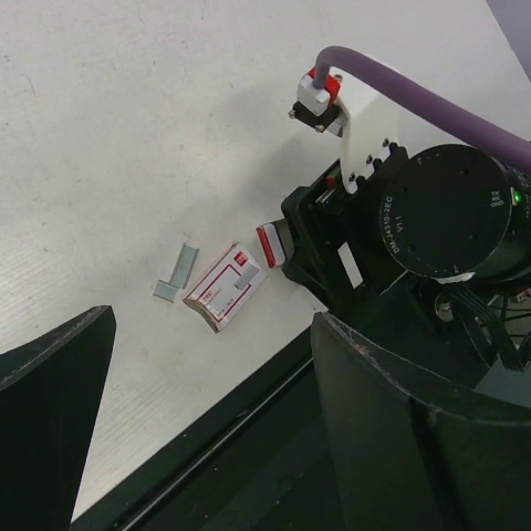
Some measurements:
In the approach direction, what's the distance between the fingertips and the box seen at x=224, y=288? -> 0.132 m
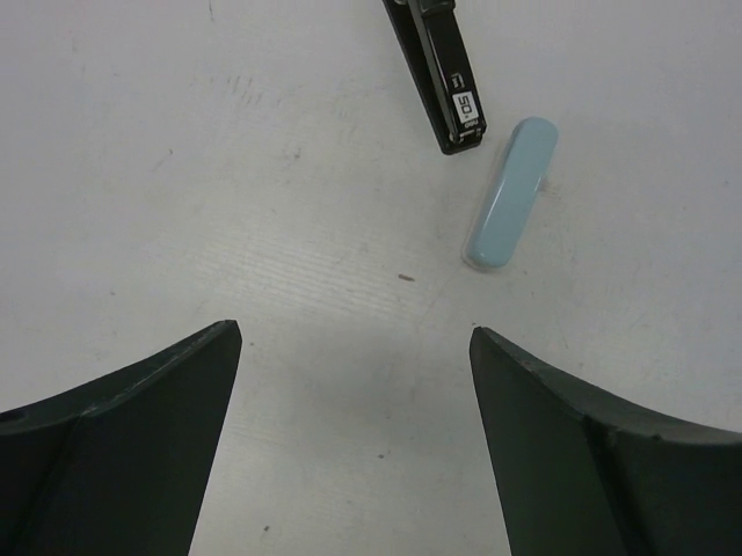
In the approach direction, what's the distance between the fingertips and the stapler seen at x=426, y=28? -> 0.245 m
